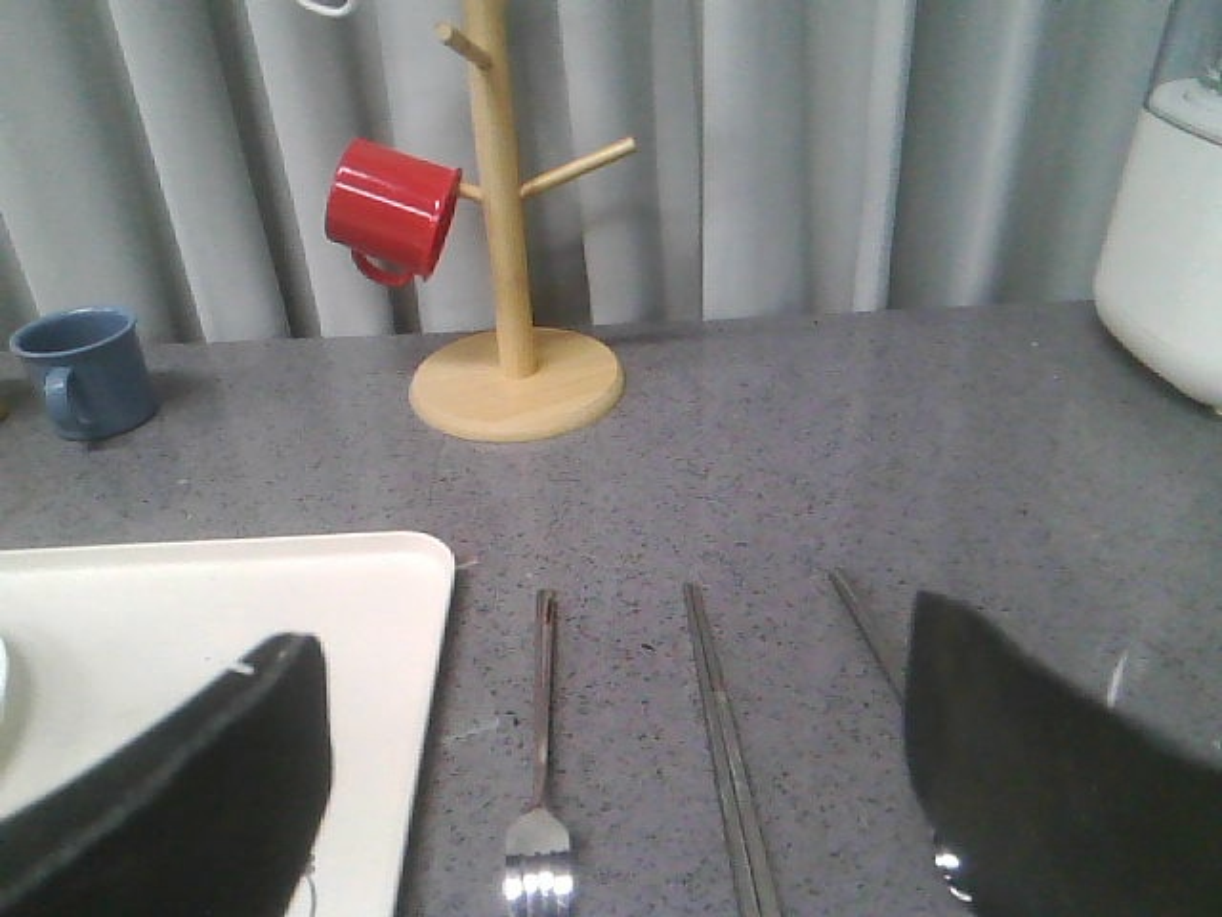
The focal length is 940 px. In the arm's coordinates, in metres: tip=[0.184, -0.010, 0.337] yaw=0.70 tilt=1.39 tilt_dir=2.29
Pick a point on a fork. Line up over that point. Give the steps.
Fork: pixel (541, 887)
Spot straight below the gripper: below the picture
Offset right in the picture ≈ -0.048 m
Offset up in the picture ≈ 0.127 m
Picture right, in the arm's axes = (cos(yaw), sin(yaw)) = (cos(0.70), sin(0.70)) = (0.765, 0.644)
Picture up, in the arm's axes = (-sin(yaw), cos(yaw)) = (-0.644, 0.765)
Move = offset right × picture right + offset up × picture up = -0.048 × (0.765, 0.644) + 0.127 × (-0.644, 0.765) = (-0.119, 0.066) m
New position = tip + move = (0.184, -0.010) + (-0.119, 0.066) = (0.065, 0.056) m
Distance to move = √((-0.119)² + 0.066²) = 0.136 m
Already lined up (within 0.02 m)? 0.136 ≥ 0.02, so no
